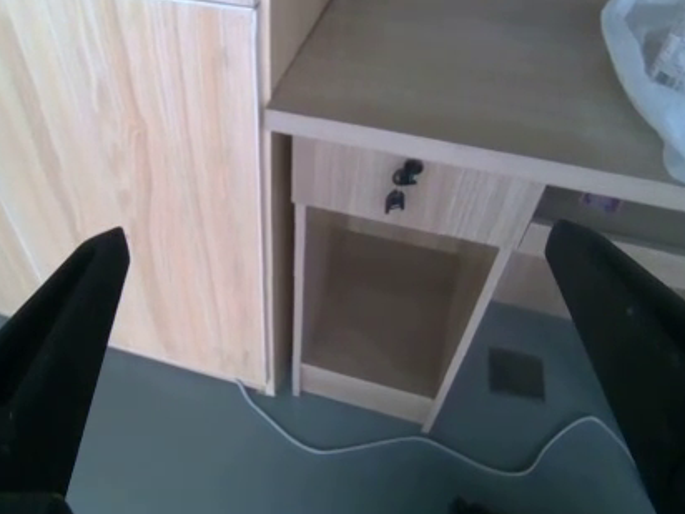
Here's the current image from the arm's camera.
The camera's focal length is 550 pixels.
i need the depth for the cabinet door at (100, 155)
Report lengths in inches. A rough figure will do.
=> 25 inches.
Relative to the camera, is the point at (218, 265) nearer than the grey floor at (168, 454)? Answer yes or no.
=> Yes.
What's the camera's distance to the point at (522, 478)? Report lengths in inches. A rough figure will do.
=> 37 inches.
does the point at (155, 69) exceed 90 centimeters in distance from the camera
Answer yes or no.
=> No.
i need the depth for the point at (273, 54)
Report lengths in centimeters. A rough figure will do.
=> 54 centimeters.
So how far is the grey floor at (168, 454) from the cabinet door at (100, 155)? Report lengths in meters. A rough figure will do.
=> 0.52 meters.
